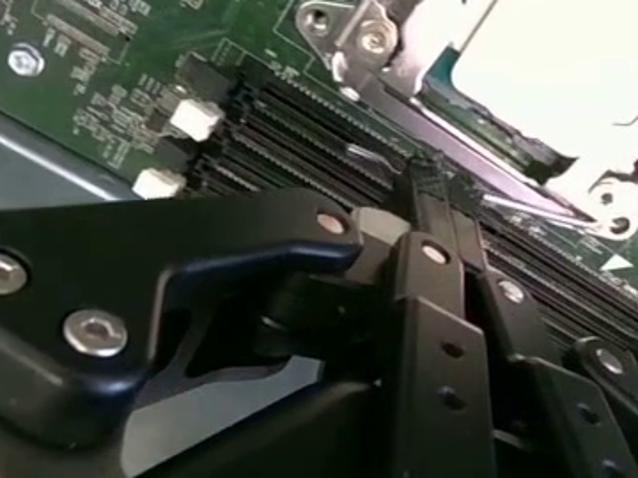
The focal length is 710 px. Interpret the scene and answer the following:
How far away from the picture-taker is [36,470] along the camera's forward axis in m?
0.069

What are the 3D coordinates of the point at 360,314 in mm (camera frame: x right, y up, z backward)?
(7, -12, -111)

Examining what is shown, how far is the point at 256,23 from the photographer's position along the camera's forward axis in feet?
0.529

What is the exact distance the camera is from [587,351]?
0.114 m

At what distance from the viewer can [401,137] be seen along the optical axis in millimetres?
171

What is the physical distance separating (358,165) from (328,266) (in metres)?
0.071

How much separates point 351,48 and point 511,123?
0.131ft

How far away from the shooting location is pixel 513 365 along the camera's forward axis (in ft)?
0.327

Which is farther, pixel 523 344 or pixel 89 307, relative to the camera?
pixel 523 344

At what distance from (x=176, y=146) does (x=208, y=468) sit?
10.3 centimetres

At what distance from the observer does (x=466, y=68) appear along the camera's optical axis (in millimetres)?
154

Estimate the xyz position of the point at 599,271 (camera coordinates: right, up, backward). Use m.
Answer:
(0.077, -0.009, -0.189)

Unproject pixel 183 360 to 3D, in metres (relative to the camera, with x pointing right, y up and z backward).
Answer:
(-0.019, -0.017, -0.099)

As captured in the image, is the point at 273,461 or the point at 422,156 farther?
the point at 422,156

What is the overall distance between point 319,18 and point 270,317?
0.081 meters

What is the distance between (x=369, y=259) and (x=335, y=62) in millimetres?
59

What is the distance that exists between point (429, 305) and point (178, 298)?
0.035 meters

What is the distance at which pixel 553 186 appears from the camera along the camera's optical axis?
169mm

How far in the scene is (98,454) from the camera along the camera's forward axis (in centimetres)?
7.3

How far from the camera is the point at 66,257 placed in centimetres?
8.2

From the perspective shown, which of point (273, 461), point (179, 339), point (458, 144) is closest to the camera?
point (273, 461)

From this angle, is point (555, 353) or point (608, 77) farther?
point (608, 77)

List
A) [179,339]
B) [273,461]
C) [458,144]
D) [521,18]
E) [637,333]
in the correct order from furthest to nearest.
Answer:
[637,333], [458,144], [521,18], [179,339], [273,461]
